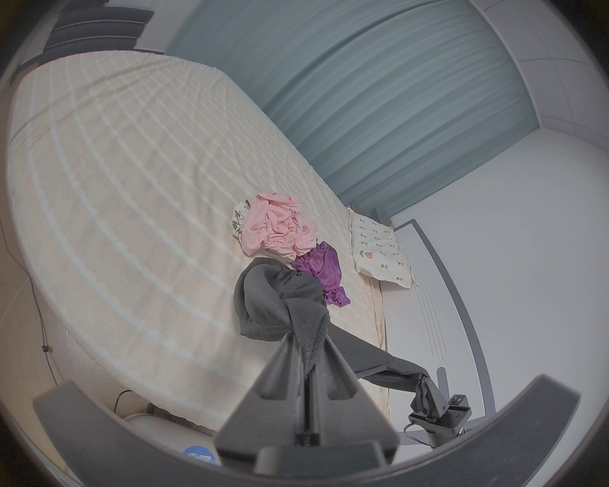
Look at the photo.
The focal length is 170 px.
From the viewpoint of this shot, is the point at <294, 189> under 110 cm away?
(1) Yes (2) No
(1)
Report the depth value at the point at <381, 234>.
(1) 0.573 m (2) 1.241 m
(2)
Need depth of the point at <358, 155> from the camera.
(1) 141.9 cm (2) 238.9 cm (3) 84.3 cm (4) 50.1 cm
(1)
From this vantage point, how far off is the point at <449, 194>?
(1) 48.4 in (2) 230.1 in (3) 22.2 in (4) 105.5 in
(1)
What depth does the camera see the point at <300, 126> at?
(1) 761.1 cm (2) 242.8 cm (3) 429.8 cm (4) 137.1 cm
(4)
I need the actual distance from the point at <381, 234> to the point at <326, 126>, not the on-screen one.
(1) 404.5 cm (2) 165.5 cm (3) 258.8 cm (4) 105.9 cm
(4)
